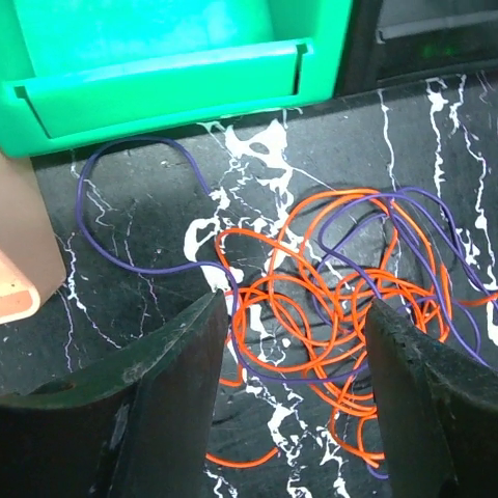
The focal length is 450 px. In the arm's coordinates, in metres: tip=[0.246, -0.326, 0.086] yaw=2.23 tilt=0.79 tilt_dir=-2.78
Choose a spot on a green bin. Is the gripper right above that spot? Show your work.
Green bin: pixel (43, 93)
Spot straight below the gripper: (253, 272)
Gap right in the picture ≈ -0.075 m
Gap up in the picture ≈ 0.068 m
Picture right, in the arm's axes = (cos(yaw), sin(yaw)) = (cos(2.23), sin(2.23)) = (-0.612, 0.790)
Picture up, in the arm's axes = (-sin(yaw), cos(yaw)) = (-0.790, -0.612)
Move = gap right × picture right + gap up × picture up = -0.075 × (-0.612, 0.790) + 0.068 × (-0.790, -0.612) = (-0.008, -0.101) m
New position = tip + move = (0.246, -0.326) + (-0.008, -0.101) = (0.238, -0.427) m
Length of the move = √((-0.008)² + (-0.101)²) = 0.101 m
Lined up (within 0.02 m)? 0.101 ≥ 0.02, so no
